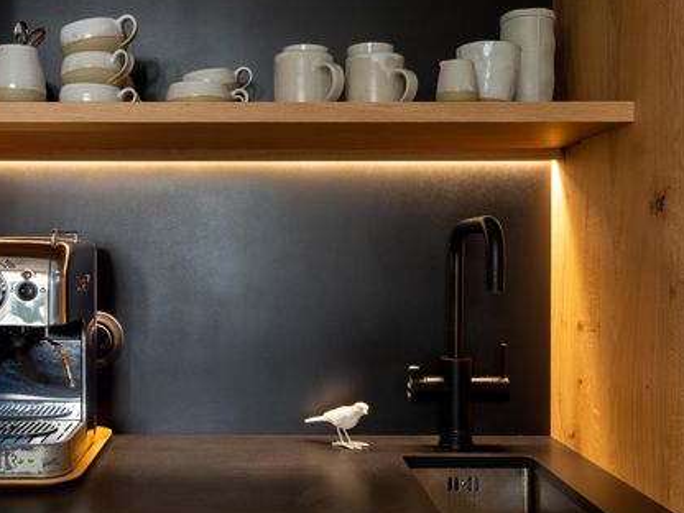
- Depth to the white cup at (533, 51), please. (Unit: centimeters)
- 165.3 centimeters from the camera.
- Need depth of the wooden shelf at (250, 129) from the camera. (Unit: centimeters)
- That's 162.4 centimeters.
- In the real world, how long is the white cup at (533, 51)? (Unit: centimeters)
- Estimated 13.9 centimeters.
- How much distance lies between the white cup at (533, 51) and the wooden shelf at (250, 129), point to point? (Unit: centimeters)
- About 44.9 centimeters apart.
